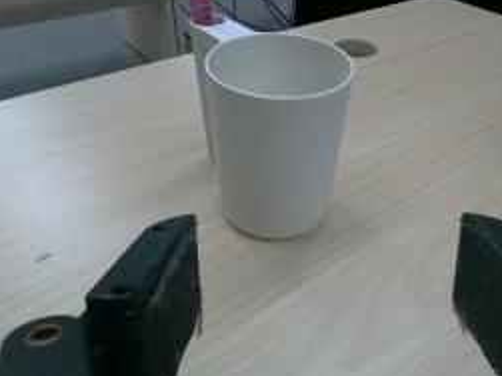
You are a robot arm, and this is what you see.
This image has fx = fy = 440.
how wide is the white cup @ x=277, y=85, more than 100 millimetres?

No

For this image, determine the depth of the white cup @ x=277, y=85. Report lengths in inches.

10.2 inches

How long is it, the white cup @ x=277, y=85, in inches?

4.5 inches

